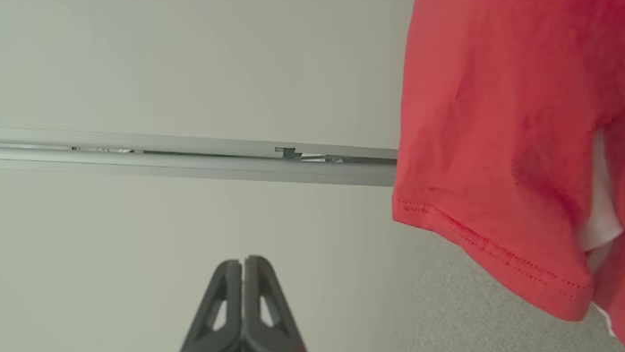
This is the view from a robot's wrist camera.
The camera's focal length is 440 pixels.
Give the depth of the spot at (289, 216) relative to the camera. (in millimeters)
589 mm.

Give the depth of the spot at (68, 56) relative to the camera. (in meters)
0.433 m.

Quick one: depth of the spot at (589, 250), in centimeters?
19.0 cm.

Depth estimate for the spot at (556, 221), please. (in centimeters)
18.3 cm.

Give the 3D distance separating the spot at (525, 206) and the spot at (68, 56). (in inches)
17.0 in.

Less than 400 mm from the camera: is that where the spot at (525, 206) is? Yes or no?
Yes.

